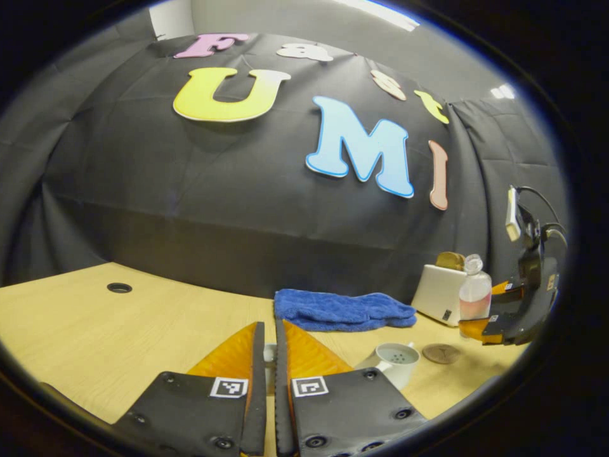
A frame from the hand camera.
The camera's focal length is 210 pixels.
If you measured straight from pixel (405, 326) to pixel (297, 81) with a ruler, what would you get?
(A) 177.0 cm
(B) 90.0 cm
(B)
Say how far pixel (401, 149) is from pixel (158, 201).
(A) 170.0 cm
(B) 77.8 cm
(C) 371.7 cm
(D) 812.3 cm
(B)
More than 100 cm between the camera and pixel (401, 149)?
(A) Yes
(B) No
(B)
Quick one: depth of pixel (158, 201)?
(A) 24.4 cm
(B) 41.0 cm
(B)
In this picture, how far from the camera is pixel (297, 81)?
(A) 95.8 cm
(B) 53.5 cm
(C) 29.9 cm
(B)
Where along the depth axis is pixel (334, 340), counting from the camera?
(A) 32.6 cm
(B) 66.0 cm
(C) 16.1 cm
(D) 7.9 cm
(A)
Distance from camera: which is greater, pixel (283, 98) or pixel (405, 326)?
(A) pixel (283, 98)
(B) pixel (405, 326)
(A)
